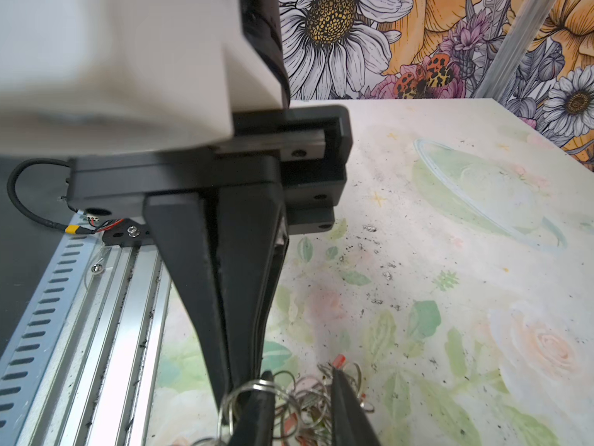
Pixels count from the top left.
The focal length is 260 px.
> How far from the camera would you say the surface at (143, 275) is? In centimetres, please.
It's about 28.9 cm away.
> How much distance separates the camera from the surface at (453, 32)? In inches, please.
Maybe 23.6 in.
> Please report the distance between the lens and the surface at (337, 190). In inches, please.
It's 5.0 in away.
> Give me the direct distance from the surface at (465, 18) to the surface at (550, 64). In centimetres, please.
20.7 cm
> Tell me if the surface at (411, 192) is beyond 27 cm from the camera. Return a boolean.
true
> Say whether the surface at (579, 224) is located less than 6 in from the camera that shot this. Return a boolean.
false
